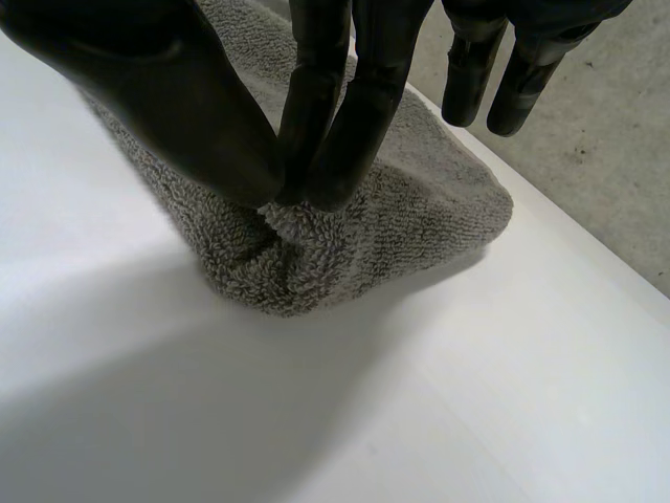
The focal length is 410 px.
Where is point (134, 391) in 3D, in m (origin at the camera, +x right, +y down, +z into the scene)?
(-0.081, 0.059, 0.169)

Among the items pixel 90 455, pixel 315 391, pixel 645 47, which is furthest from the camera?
pixel 645 47

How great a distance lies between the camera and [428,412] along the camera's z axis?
226 mm

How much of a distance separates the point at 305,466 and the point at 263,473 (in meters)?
0.02

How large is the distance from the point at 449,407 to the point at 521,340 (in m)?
0.10

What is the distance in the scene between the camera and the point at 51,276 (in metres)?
0.19

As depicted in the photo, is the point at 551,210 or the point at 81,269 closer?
the point at 81,269

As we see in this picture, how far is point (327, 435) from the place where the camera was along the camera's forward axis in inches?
7.57

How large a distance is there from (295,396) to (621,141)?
0.59 m

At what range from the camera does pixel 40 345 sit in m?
0.17

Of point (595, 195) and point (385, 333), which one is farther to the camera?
point (595, 195)

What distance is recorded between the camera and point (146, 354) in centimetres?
18.0

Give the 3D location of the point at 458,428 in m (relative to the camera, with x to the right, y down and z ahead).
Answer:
(0.070, 0.100, 0.227)

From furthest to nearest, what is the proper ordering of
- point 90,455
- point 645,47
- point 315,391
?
point 645,47, point 315,391, point 90,455

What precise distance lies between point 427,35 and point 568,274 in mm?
471

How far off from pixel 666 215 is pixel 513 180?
7.75 inches

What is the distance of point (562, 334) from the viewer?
33.6 centimetres

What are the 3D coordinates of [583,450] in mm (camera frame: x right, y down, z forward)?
(159, 127, 258)

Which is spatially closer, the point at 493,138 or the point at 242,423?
the point at 242,423

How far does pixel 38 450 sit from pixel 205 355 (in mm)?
69

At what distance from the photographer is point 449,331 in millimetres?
276

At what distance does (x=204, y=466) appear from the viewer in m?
0.16

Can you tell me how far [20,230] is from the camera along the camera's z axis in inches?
7.70
